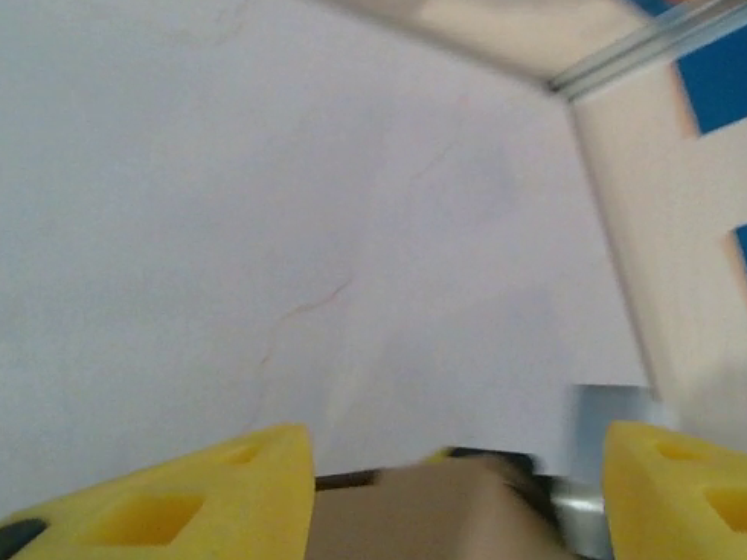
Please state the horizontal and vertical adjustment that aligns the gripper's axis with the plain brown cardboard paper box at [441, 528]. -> Approximately 0 cm to the left and 8 cm down.
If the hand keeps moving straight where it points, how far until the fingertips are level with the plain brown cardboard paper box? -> About 5 cm.
